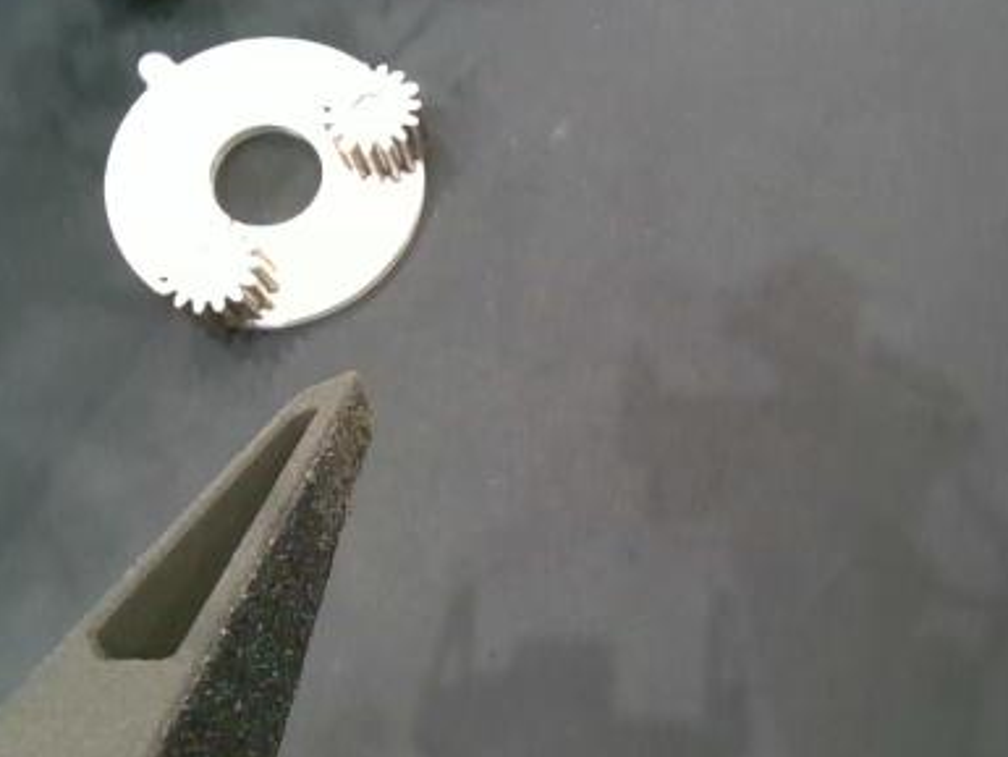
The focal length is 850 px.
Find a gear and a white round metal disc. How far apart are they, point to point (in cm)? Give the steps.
Gear: pixel (378, 132), depth ≈ 36.5 cm
White round metal disc: pixel (255, 87), depth ≈ 38.4 cm
Gap across the image ≈ 6.7 cm
Depth gap = 38.4 - 36.5 = 1.9 cm
Straight-line distance = √(gap across the image² + depth gap²) = √(6.7² + 1.9²) = 7.0 cm
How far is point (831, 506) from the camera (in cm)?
36.6
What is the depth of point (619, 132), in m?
0.398
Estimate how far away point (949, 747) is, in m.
0.349
